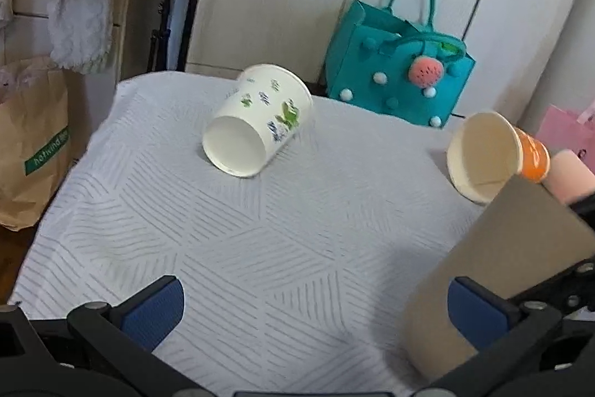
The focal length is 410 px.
Operator: Turn this photo 90° to the right: does the tan steel-lined cup at (495, 274) end up above or below the white printed paper cup at (257, 128)?
Robot: below
Operator: After a horizontal flip of the picture, which one should I tell a viewer is the leftmost, the pink cup at (575, 178) or the white printed paper cup at (257, 128)?
Robot: the pink cup
Operator: Trimming one side off the image so that the part of the paper bag at (8, 145) is cut out, which side goes, the left or right?
Robot: left
Operator: Placing a thin print of this photo face down on a lightbox and looking down through the paper, which side would the pink cup at (575, 178) appear on: left or right?
Robot: left
